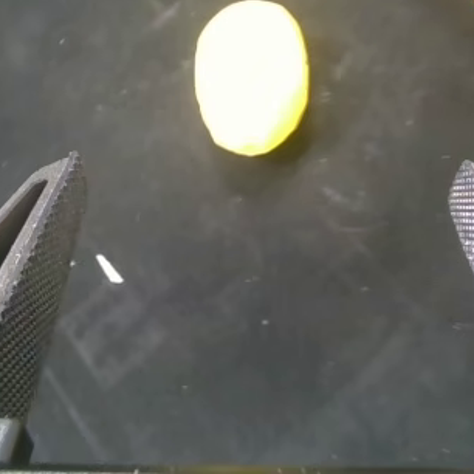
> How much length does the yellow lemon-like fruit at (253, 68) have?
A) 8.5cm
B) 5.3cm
A)
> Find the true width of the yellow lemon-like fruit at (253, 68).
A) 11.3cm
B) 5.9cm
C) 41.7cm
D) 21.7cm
B)
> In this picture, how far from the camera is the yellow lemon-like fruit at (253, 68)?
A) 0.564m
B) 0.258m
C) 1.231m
B)
